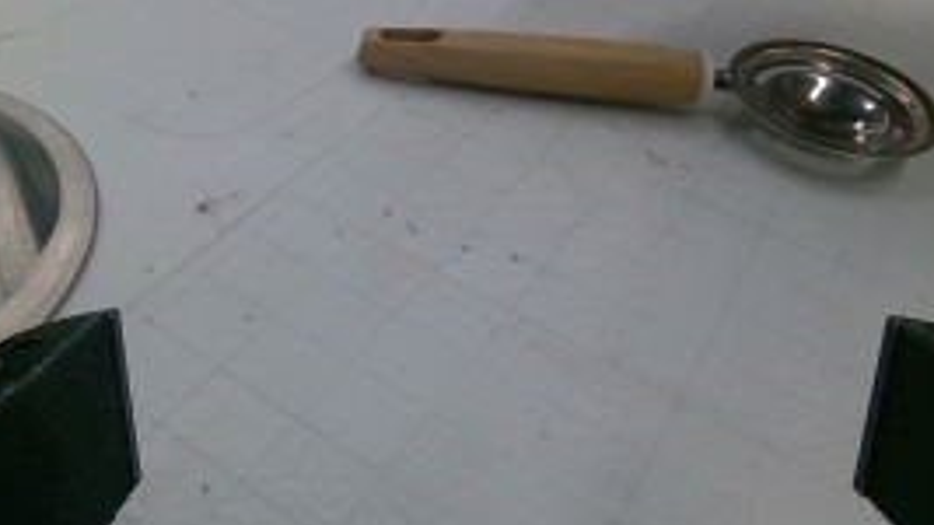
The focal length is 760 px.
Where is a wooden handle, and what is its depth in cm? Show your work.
Position in the image: (561, 64)
Opposite edges: (362, 47), (710, 80)
Span in the image = sqrt((710 - 362)^2 + (80 - 47)^2) = 350 px
Real span: about 12.6 cm
Depth = focal length * real span / span in the image = 760 * 12.6 / 350 = 27.4 cm
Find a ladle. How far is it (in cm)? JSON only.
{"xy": [834, 99], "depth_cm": 28.4}
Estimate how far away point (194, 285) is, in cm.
19.9
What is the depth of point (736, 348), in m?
0.205
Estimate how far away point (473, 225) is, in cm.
22.7
